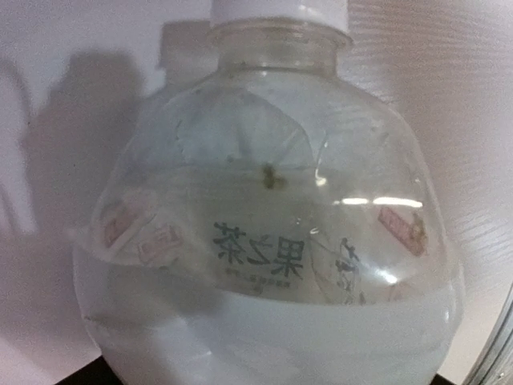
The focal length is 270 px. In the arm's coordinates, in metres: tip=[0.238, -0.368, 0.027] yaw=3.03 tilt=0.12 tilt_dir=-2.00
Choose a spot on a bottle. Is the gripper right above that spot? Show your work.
Bottle: at (264, 244)
Going straight down, the gripper lands at: (253, 287)
Gap right in the picture ~ 0.006 m
Gap up in the picture ~ 0.022 m
Picture right, in the arm's axes = (cos(yaw), sin(yaw)) = (cos(3.03), sin(3.03)) = (-0.994, 0.111)
Picture up, in the arm's axes = (-sin(yaw), cos(yaw)) = (-0.111, -0.994)
Move = gap right * picture right + gap up * picture up = 0.006 * (-0.994, 0.111) + 0.022 * (-0.111, -0.994) = (-0.008, -0.021) m
New position = tip + move = (0.238, -0.368) + (-0.008, -0.021) = (0.230, -0.389) m
Length of the move = sqrt((-0.008)**2 + (-0.021)**2) = 0.022 m
Lined up (within 0.02 m)? 0.022 >= 0.02, so no
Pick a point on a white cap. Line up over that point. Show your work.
White cap: at (326, 12)
Going straight down, the gripper lands at: (253, 287)
Gap right in the picture ~ 0.027 m
Gap up in the picture ~ 0.115 m
Picture right, in the arm's axes = (cos(yaw), sin(yaw)) = (cos(3.03), sin(3.03)) = (-0.994, 0.111)
Picture up, in the arm's axes = (-sin(yaw), cos(yaw)) = (-0.111, -0.994)
Move = gap right * picture right + gap up * picture up = 0.027 * (-0.994, 0.111) + 0.115 * (-0.111, -0.994) = (-0.040, -0.111) m
New position = tip + move = (0.238, -0.368) + (-0.040, -0.111) = (0.198, -0.479) m
Length of the move = sqrt((-0.040)**2 + (-0.111)**2) = 0.118 m
Already lined up (within 0.02 m)? 0.118 >= 0.02, so no
